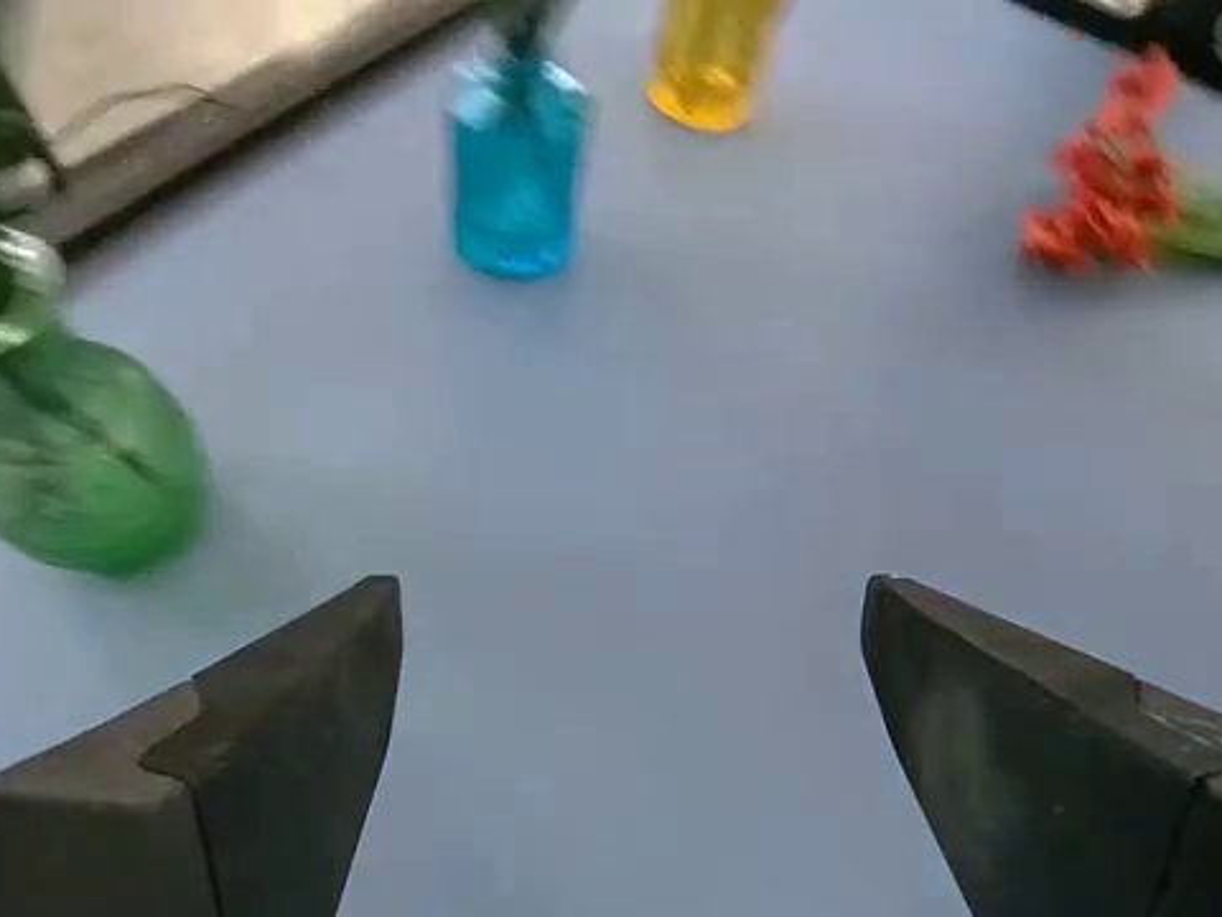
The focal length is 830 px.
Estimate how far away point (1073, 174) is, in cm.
45.6
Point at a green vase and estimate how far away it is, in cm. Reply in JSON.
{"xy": [77, 457], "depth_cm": 25.6}
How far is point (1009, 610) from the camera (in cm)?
34.3
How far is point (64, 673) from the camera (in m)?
0.298
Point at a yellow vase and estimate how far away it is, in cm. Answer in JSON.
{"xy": [716, 42], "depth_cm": 45.1}
